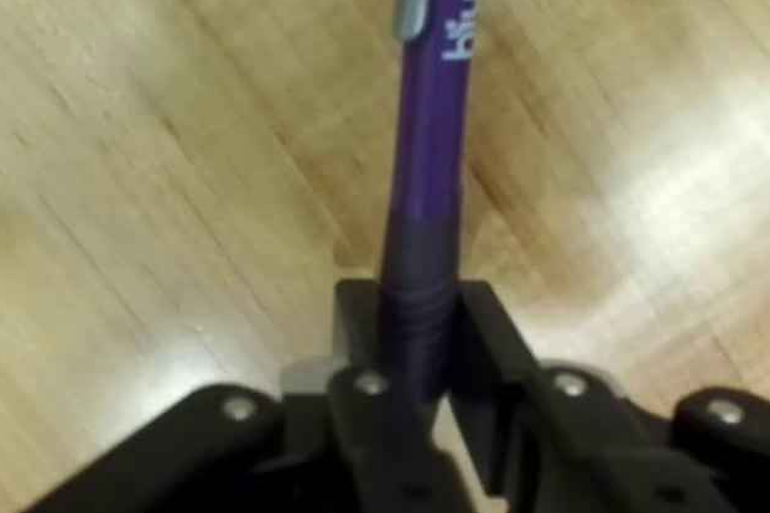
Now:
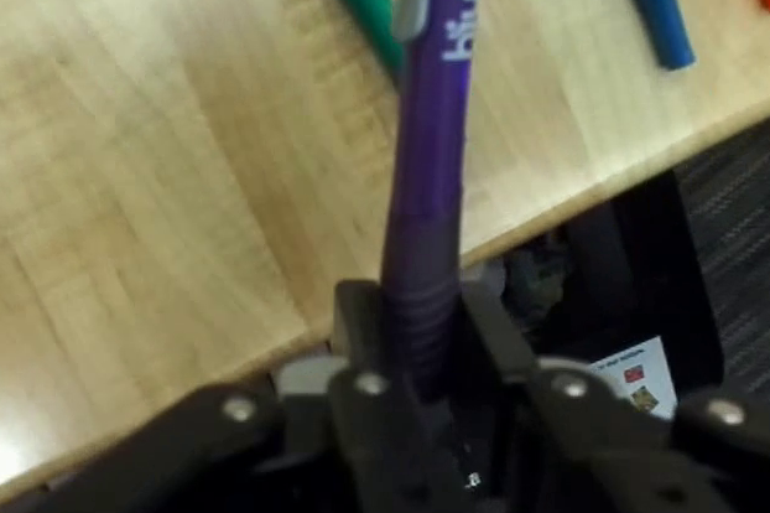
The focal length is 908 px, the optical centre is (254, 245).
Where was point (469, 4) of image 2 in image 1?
moved
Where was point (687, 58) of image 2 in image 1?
out of view
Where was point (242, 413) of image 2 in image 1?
on the gripper
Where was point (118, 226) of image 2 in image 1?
out of view
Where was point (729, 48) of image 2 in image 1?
out of view
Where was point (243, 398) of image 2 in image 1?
on the gripper
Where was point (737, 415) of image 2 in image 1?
on the gripper
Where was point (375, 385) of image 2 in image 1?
on the gripper
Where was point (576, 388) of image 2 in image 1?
on the gripper
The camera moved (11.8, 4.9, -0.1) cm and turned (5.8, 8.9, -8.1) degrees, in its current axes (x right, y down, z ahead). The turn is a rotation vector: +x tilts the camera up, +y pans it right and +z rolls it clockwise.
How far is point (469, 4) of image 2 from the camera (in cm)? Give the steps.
Same point in image 1: it moved, so can't triangulate
Depth by eye: about 13.7 cm
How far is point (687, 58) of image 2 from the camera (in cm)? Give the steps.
Same point in image 1: out of view, so can't triangulate
Depth by eye: about 21.6 cm
